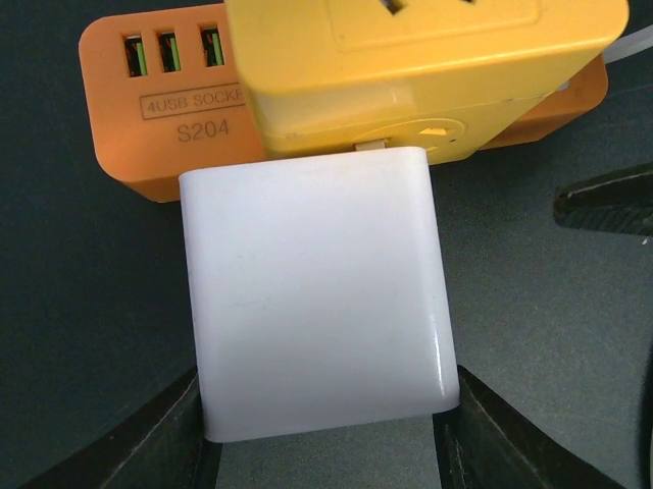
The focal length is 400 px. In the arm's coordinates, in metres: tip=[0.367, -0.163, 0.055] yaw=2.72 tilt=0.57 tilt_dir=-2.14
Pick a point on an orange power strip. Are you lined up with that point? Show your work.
Orange power strip: pixel (134, 122)
Going straight down, the gripper lands at: (329, 385)
Offset right in the picture ~ -0.051 m
Offset up in the picture ~ 0.066 m
Picture right, in the arm's axes = (cos(yaw), sin(yaw)) = (cos(2.72), sin(2.72)) = (-0.912, 0.409)
Picture up, in the arm's axes = (-sin(yaw), cos(yaw)) = (-0.409, -0.912)
Move = offset right * picture right + offset up * picture up = -0.051 * (-0.912, 0.409) + 0.066 * (-0.409, -0.912) = (0.020, -0.081) m
Goal = tip + move = (0.367, -0.163) + (0.020, -0.081) = (0.387, -0.244) m
Distance to move = sqrt(0.020**2 + (-0.081)**2) = 0.083 m
Lined up (within 0.02 m)? 0.083 >= 0.02, so no
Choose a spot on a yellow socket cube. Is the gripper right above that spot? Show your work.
Yellow socket cube: pixel (429, 61)
Going straight down, the gripper lands at: (329, 385)
Offset right in the picture ~ 0.009 m
Offset up in the picture ~ 0.054 m
Picture right, in the arm's axes = (cos(yaw), sin(yaw)) = (cos(2.72), sin(2.72)) = (-0.912, 0.409)
Picture up, in the arm's axes = (-sin(yaw), cos(yaw)) = (-0.409, -0.912)
Move = offset right * picture right + offset up * picture up = 0.009 * (-0.912, 0.409) + 0.054 * (-0.409, -0.912) = (-0.030, -0.046) m
Goal = tip + move = (0.367, -0.163) + (-0.030, -0.046) = (0.337, -0.209) m
Distance to move = sqrt((-0.030)**2 + (-0.046)**2) = 0.055 m
Lined up (within 0.02 m)? 0.055 >= 0.02, so no
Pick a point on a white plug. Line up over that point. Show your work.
White plug: pixel (317, 295)
Going straight down, the gripper lands at: (329, 385)
Offset right in the picture ~ -0.005 m
Offset up in the picture ~ 0.022 m
Picture right, in the arm's axes = (cos(yaw), sin(yaw)) = (cos(2.72), sin(2.72)) = (-0.912, 0.409)
Picture up, in the arm's axes = (-sin(yaw), cos(yaw)) = (-0.409, -0.912)
Move = offset right * picture right + offset up * picture up = -0.005 * (-0.912, 0.409) + 0.022 * (-0.409, -0.912) = (-0.004, -0.022) m
Goal = tip + move = (0.367, -0.163) + (-0.004, -0.022) = (0.363, -0.185) m
Distance to move = sqrt((-0.004)**2 + (-0.022)**2) = 0.022 m
Lined up before the move (within 0.02 m)? 0.022 >= 0.02, so no
